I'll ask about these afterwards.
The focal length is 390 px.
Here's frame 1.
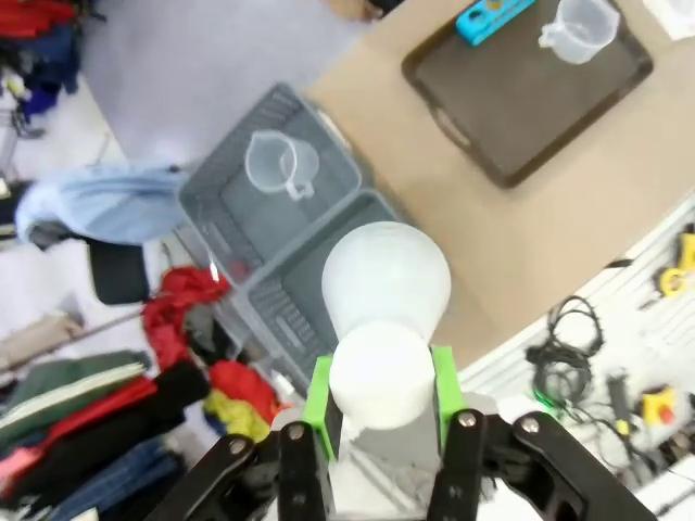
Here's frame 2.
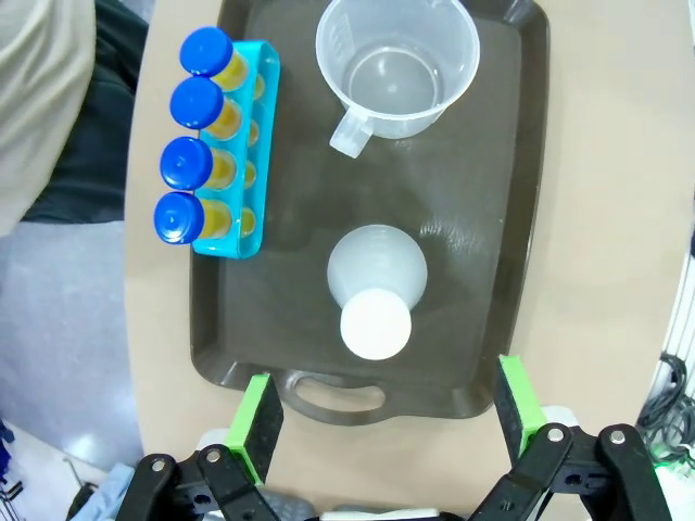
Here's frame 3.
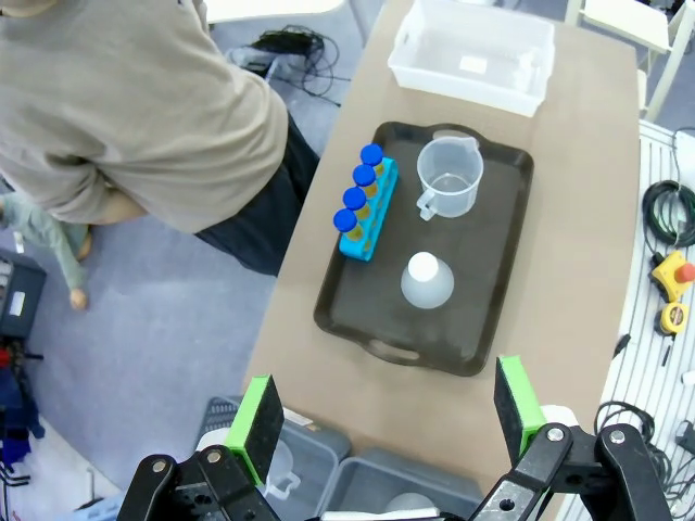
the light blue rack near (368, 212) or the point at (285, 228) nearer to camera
the light blue rack near (368, 212)
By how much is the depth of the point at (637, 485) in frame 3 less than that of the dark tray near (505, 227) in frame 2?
0.26 meters
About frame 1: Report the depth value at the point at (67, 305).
2.42 meters
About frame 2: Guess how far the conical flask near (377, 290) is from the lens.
0.21 meters
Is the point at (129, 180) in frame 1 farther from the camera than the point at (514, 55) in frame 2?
yes
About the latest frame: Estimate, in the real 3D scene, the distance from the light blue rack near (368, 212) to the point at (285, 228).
0.36 meters
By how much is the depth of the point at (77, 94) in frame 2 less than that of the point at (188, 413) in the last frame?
1.35 meters
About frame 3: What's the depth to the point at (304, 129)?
1.80 meters
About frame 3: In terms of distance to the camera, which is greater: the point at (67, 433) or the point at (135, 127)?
the point at (67, 433)
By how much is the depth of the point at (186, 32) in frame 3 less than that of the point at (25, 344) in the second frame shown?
1.00 meters
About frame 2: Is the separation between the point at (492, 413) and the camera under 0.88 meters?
yes
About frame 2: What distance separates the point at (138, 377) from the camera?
0.39 meters
